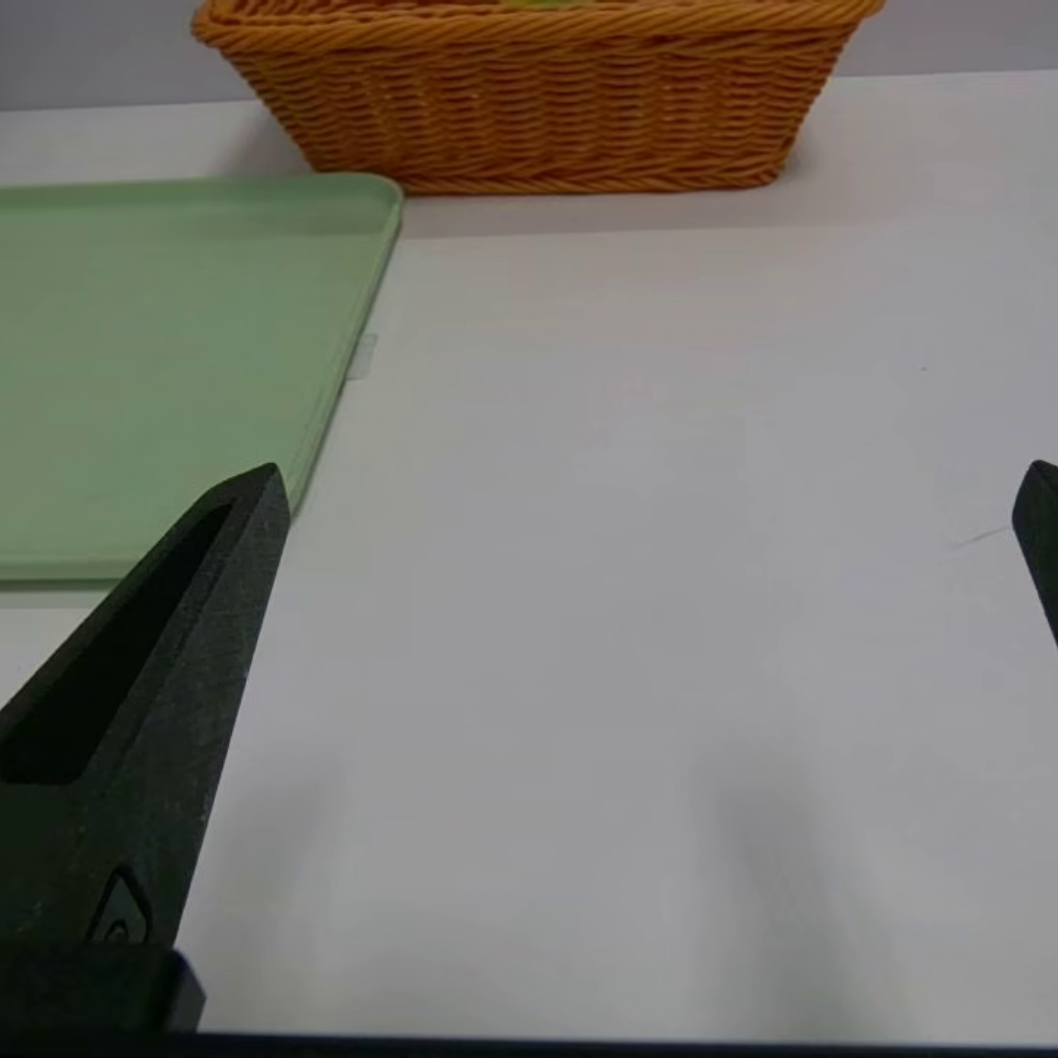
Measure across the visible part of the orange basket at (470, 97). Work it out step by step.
True size ≈ 24.2 cm
Opposite edges: (260, 96), (814, 96)
Size in the image = 814 − 260 = 554 px
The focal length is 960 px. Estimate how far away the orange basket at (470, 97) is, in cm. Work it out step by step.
Distance = focal length × true size / size in the image = 960 × 24.2 / 554 = 41.9 cm
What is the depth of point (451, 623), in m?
0.253
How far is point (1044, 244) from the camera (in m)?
0.395
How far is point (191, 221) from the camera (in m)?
0.445
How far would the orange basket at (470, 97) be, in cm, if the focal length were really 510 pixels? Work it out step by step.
Distance = focal length × true size / size in the image = 510 × 24.2 / 554 = 22.3 cm
